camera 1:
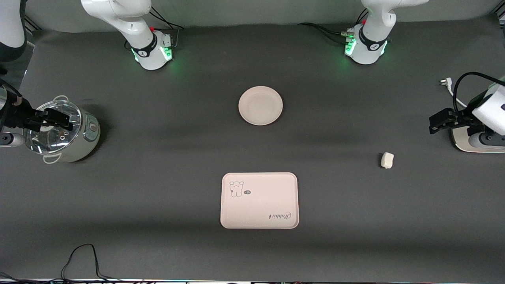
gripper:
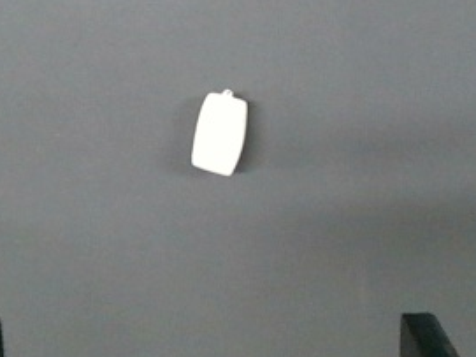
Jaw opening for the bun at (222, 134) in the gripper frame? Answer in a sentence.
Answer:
The real width of the bun at (222, 134) in the gripper frame is roughly 43 mm.
